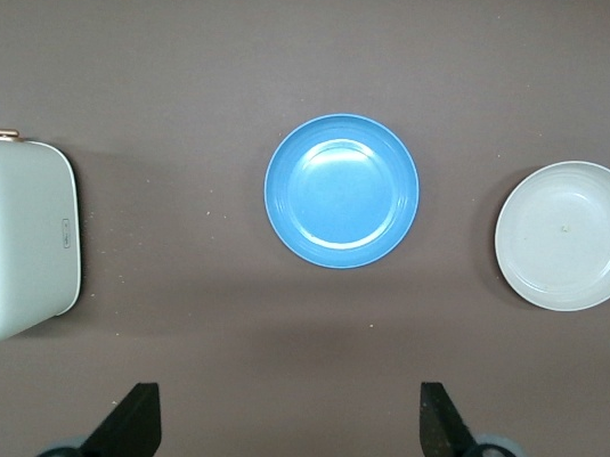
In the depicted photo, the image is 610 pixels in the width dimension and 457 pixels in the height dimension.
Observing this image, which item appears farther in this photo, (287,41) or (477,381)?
(477,381)

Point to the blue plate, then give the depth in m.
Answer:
(342,192), 0.584 m

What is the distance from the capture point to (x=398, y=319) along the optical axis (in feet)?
1.99

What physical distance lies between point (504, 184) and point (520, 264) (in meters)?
0.11

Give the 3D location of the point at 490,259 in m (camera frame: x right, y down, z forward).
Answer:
(0.254, 0.042, 0.593)

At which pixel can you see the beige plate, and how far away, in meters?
[570, 236], 0.579 meters

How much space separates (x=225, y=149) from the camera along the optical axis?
1.940 feet

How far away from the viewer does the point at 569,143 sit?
0.57m

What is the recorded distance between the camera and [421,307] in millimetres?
604

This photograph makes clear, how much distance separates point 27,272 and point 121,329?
0.17m

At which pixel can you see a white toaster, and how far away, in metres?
[15, 243], 0.476 metres

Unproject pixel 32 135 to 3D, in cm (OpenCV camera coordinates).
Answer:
(-36.5, -12.5, 59.8)

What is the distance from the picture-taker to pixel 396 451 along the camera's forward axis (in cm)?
62.8

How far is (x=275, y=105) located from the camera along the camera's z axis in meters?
0.58

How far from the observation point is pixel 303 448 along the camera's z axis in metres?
0.63

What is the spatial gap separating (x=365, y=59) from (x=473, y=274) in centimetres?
32.2

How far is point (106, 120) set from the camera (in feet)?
1.94

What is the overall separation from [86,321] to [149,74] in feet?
1.15

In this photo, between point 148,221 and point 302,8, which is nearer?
point 302,8
